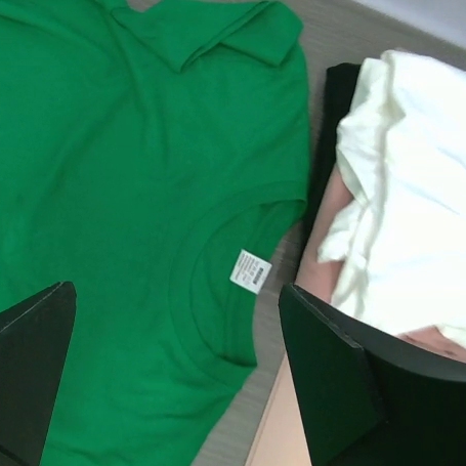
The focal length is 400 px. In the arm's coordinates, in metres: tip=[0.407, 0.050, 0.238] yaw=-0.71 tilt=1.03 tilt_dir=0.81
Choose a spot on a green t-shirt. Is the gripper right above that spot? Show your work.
Green t-shirt: pixel (102, 145)
Going straight down, the gripper lands at: (160, 302)
Gap right in the picture: about -0.056 m
Gap up in the picture: about 0.147 m
Picture right, in the arm's axes = (cos(yaw), sin(yaw)) = (cos(-0.71), sin(-0.71)) = (0.758, -0.652)
Picture up, in the arm's axes = (-sin(yaw), cos(yaw)) = (0.652, 0.758)
Move = gap right * picture right + gap up * picture up = -0.056 * (0.758, -0.652) + 0.147 * (0.652, 0.758) = (0.053, 0.148) m
New position = tip + move = (0.407, 0.050) + (0.053, 0.148) = (0.460, 0.198) m
Length of the move = sqrt(0.053^2 + 0.148^2) = 0.157 m
Lined up (within 0.02 m)? 0.157 >= 0.02, so no
